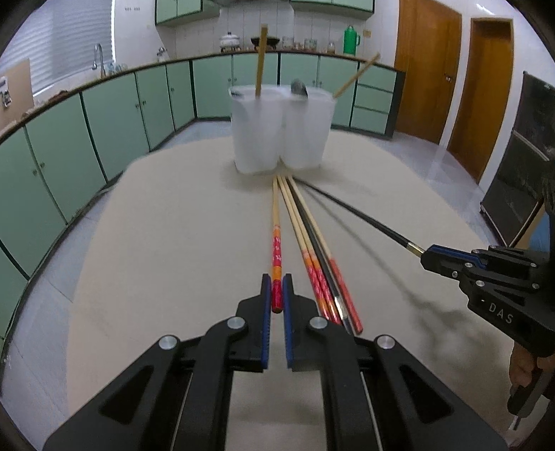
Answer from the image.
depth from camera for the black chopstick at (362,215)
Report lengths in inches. I'd say 10.1 inches.
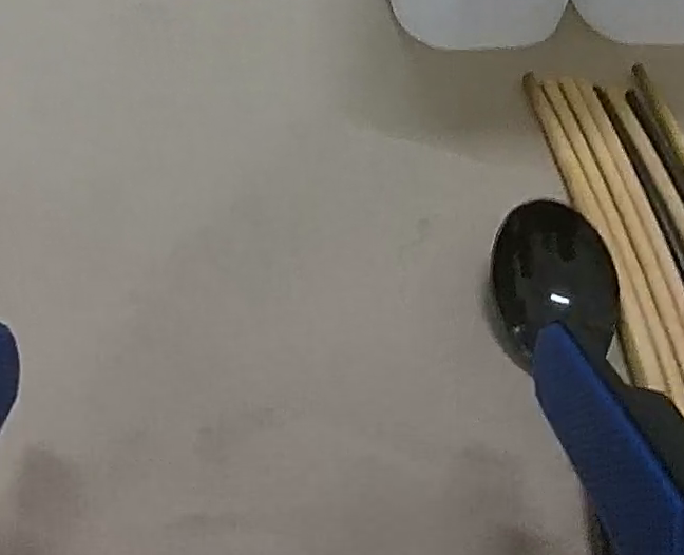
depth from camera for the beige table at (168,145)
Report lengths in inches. I'd say 7.4 inches.
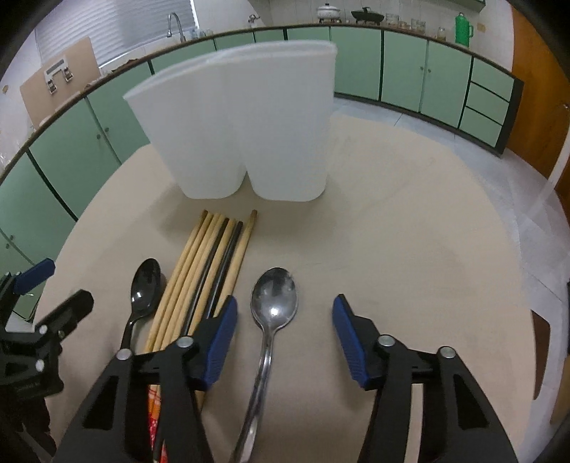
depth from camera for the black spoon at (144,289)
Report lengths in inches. I'd say 5.6 inches.
